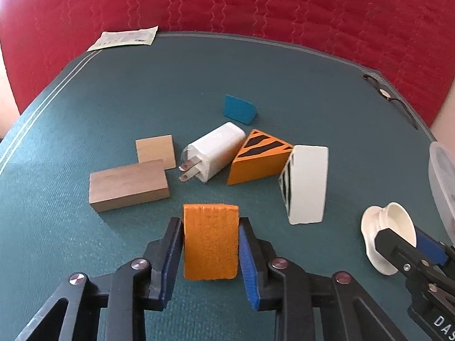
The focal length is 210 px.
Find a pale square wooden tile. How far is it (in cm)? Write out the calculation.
Position in the image: (156, 151)
Endpoints: (137, 157), (174, 151)
Size in the image = √((174 − 137)² + (157 − 151)²) = 37 px
Physical size ≈ 3.0 cm
Distance from the camera = focal length × physical size ÷ size in the image = 210 × 3.0 ÷ 37 = 17.0 cm
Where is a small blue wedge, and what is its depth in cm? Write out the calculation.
Position in the image: (240, 109)
Endpoints: (224, 104), (255, 116)
Size in the image = √((255 − 224)² + (116 − 104)²) = 33 px
Physical size ≈ 3.4 cm
Distance from the camera = focal length × physical size ÷ size in the image = 210 × 3.4 ÷ 33 = 21.6 cm
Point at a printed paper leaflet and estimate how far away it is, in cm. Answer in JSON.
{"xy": [124, 37], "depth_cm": 36.4}
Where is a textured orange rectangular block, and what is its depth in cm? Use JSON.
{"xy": [210, 241], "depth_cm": 10.7}
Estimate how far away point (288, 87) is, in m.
0.275
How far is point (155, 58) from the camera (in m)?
0.309
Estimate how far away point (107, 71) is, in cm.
27.7
